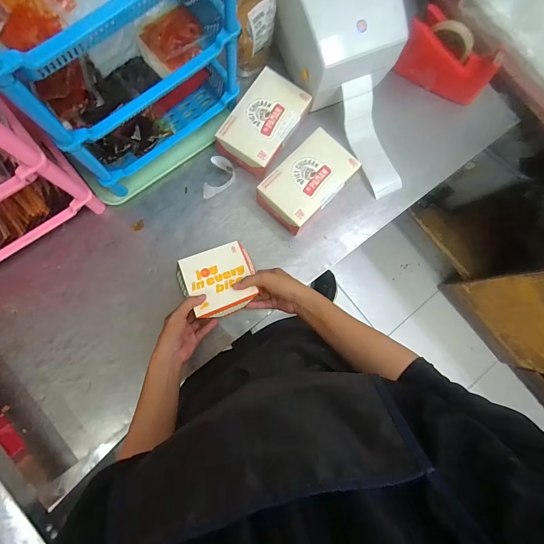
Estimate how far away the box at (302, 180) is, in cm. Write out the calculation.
Endpoints: (340, 145), (271, 215)
Physical span: about 19.0 cm
Span in the image = sqrt((340 - 271)^2 + (215 - 145)^2) = 98 px
Focal length: about 320 px
Distance = focal length * physical span / span in the image = 320 * 19.0 / 98 = 62.0 cm
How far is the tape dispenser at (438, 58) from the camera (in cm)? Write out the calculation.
Endpoints: (411, 22), (493, 77)
Physical span: about 20.0 cm
Span in the image = sqrt((493 - 411)^2 + (77 - 22)^2) = 99 px
Distance = focal length * physical span / span in the image = 320 * 20.0 / 99 = 64.6 cm
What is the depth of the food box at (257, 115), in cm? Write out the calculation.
Endpoints: (290, 81), (234, 162)
Physical span: about 19.3 cm
Span in the image = sqrt((290 - 234)^2 + (162 - 81)^2) = 98 px
Distance = focal length * physical span / span in the image = 320 * 19.3 / 98 = 63.0 cm
